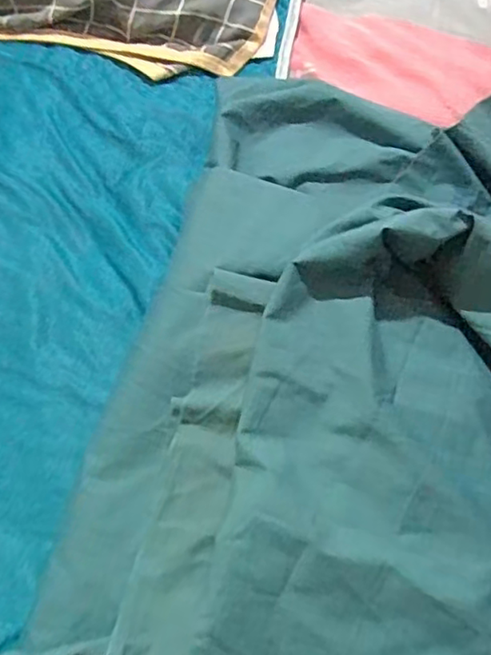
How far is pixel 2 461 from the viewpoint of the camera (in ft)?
1.73

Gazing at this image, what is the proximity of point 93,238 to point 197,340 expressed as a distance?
0.17 m

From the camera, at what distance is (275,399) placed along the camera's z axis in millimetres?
460

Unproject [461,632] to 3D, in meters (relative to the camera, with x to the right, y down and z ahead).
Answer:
(0.132, 0.176, 0.438)

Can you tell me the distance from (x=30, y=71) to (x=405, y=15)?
41.2cm

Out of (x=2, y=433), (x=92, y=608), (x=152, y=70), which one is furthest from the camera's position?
(x=152, y=70)

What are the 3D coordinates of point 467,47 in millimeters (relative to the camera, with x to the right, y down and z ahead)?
(248, -312, 658)

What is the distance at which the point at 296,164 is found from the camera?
0.55m

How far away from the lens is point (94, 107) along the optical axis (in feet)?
2.01

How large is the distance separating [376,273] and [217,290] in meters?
0.12

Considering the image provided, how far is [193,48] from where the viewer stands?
62.1cm

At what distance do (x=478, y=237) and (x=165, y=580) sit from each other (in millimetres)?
306

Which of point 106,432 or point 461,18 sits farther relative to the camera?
point 461,18

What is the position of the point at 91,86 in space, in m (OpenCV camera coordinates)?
(-0.158, -0.249, 0.621)

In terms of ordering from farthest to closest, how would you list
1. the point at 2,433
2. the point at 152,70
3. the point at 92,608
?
1. the point at 152,70
2. the point at 2,433
3. the point at 92,608

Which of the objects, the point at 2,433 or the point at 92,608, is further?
the point at 2,433

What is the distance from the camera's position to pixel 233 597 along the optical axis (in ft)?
1.39

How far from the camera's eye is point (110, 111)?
0.61 meters

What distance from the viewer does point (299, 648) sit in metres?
0.43

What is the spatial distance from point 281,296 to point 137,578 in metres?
0.20

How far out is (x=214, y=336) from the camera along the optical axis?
0.47m

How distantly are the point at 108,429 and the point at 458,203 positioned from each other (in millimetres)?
346
